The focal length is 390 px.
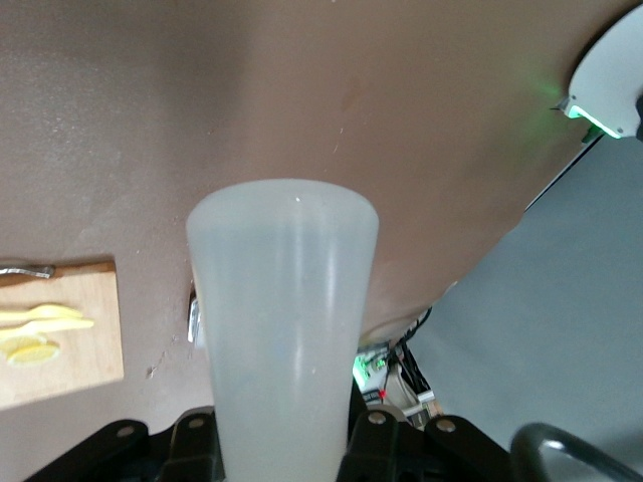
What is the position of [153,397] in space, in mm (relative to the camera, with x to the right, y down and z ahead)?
(-384, 348, 869)

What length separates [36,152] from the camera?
12.92 inches

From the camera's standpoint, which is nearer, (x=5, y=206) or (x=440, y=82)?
(x=5, y=206)

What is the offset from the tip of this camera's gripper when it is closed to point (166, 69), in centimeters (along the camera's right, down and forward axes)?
(-11.9, -20.2, 15.3)

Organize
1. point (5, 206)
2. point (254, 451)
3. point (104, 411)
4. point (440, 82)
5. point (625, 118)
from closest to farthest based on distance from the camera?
1. point (254, 451)
2. point (5, 206)
3. point (440, 82)
4. point (625, 118)
5. point (104, 411)

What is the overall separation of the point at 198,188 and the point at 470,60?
0.342 meters

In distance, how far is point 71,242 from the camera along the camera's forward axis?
421 mm

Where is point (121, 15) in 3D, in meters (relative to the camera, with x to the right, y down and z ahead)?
(-0.145, -0.162, 0.275)

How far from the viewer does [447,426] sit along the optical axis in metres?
0.108

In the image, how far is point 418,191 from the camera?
2.037 ft

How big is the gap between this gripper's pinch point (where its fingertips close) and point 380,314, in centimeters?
89.7

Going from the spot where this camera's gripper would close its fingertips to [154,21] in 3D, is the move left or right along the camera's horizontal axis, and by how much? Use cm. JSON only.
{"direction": "left", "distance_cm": 11.5}

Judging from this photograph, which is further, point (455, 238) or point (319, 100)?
point (455, 238)

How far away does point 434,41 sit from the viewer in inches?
15.82

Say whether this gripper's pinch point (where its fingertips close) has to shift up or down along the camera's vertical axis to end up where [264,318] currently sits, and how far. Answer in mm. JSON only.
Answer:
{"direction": "up", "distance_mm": 37}

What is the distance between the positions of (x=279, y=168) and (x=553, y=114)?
447 mm

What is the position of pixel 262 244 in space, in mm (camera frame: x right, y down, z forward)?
(-19, 1, 119)

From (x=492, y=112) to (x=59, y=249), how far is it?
1.865 ft

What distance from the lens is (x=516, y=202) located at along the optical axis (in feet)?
2.672

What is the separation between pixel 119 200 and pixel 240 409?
0.352 m

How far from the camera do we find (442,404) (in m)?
2.045

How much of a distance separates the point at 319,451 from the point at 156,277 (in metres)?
0.470

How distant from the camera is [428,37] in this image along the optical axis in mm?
394

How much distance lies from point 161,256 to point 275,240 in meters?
0.428

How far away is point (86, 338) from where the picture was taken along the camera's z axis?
54.9 centimetres

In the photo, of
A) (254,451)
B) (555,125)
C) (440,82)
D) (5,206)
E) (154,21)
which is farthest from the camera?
(555,125)

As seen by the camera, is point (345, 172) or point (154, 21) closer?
point (154, 21)
